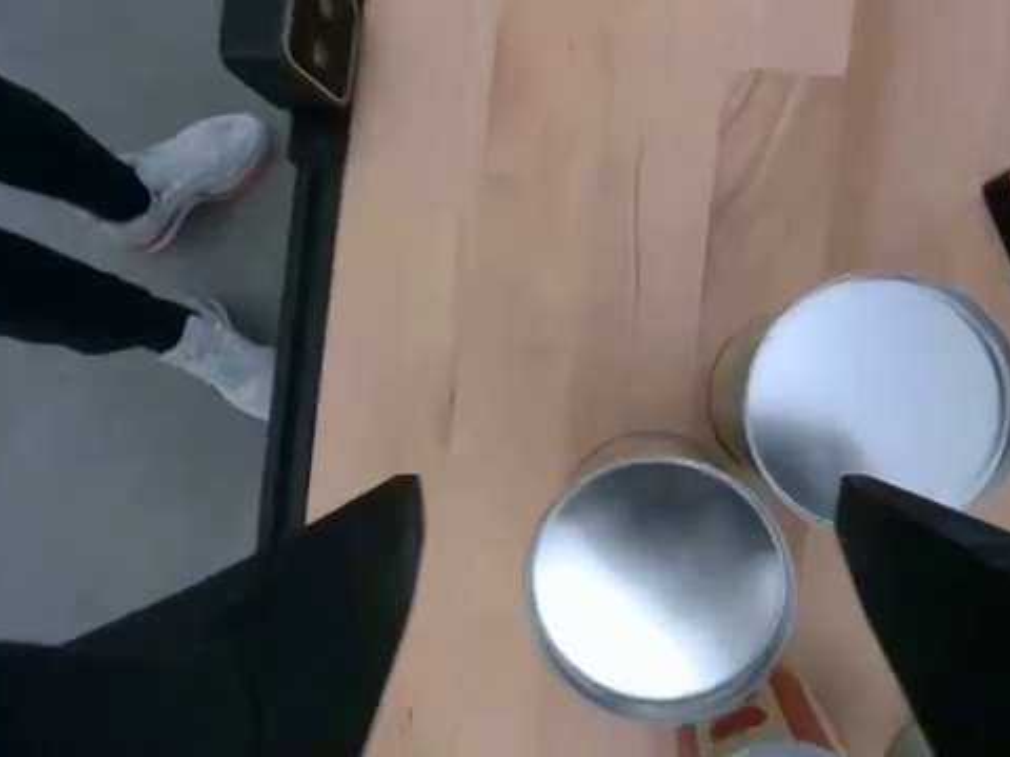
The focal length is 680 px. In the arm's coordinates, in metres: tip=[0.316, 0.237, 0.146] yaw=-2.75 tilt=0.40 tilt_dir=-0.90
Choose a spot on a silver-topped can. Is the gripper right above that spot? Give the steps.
Silver-topped can: at (659, 573)
Going straight down, the gripper lands at: (647, 465)
Gap right in the picture ~ 0.003 m
Gap up in the picture ~ -0.026 m
Picture right, in the arm's axes = (cos(yaw), sin(yaw)) = (cos(-2.75), sin(-2.75)) = (-0.924, -0.382)
Picture up, in the arm's axes = (-sin(yaw), cos(yaw)) = (0.382, -0.924)
Move = gap right * picture right + gap up * picture up = 0.003 * (-0.924, -0.382) + (-0.026) * (0.382, -0.924) = (-0.013, 0.023) m
Target = tip + move = (0.316, 0.237) + (-0.013, 0.023) = (0.303, 0.260) m
Length of the move = sqrt((-0.013)**2 + 0.023**2) = 0.026 m
Lined up (within 0.02 m)? 0.026 >= 0.02, so no
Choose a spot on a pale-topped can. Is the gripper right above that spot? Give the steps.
Pale-topped can: at (880, 396)
Going straight down, the gripper lands at: (647, 465)
Gap right in the picture ~ 0.057 m
Gap up in the picture ~ 0.017 m
Picture right, in the arm's axes = (cos(yaw), sin(yaw)) = (cos(-2.75), sin(-2.75)) = (-0.924, -0.382)
Picture up, in the arm's axes = (-sin(yaw), cos(yaw)) = (0.382, -0.924)
Move = gap right * picture right + gap up * picture up = 0.057 * (-0.924, -0.382) + 0.017 * (0.382, -0.924) = (-0.046, -0.037) m
Target = tip + move = (0.316, 0.237) + (-0.046, -0.037) = (0.270, 0.200) m
Length of the move = sqrt((-0.046)**2 + (-0.037)**2) = 0.059 m
Lined up (within 0.02 m)? 0.059 >= 0.02, so no
